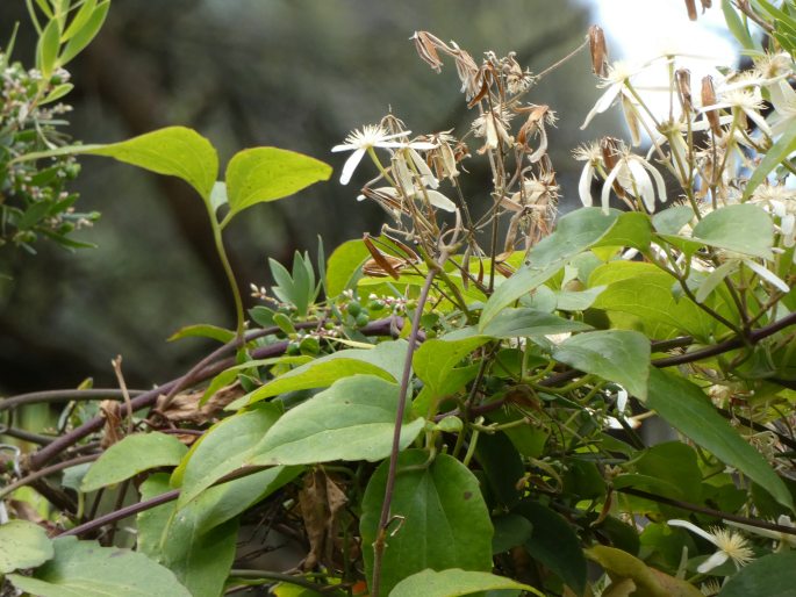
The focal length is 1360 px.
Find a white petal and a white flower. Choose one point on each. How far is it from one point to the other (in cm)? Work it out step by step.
White petal: pixel (609, 186), depth ≈ 47.7 cm
White flower: pixel (372, 142), depth ≈ 49.1 cm
Offset across the image ≈ 8.5 cm
Depth offset = 49.1 - 47.7 = 1.4 cm
Straight-line distance = √(offset across the image² + depth offset²) = √(8.5² + 1.4²) = 8.6 cm
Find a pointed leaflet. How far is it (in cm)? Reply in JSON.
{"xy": [337, 426], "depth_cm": 44.2}
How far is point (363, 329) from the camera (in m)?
0.582
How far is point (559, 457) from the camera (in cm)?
52.4
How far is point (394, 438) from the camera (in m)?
0.435
